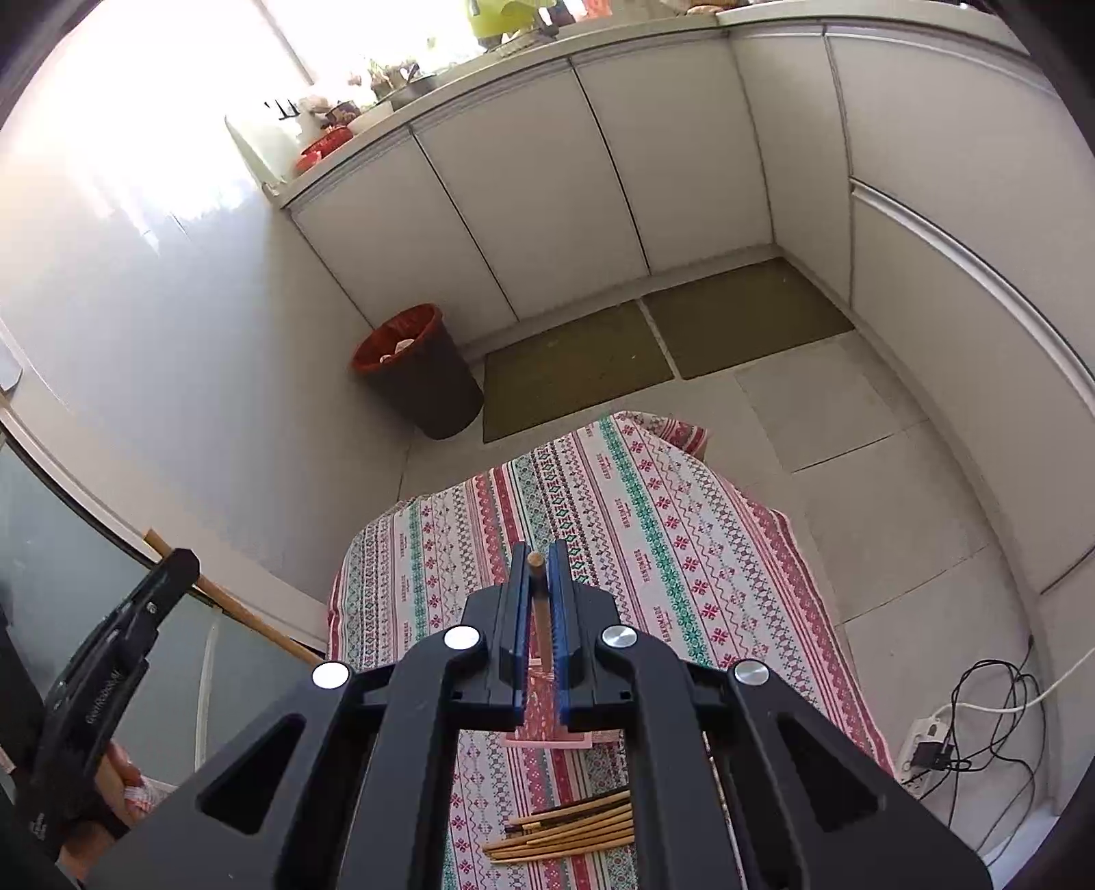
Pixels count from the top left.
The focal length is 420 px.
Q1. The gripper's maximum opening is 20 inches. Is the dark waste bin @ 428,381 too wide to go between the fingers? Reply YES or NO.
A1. NO

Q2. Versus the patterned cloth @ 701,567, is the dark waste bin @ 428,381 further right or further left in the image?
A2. left

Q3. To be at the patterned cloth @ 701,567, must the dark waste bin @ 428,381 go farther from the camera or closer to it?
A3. closer

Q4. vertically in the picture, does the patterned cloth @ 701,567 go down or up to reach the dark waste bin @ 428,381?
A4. up

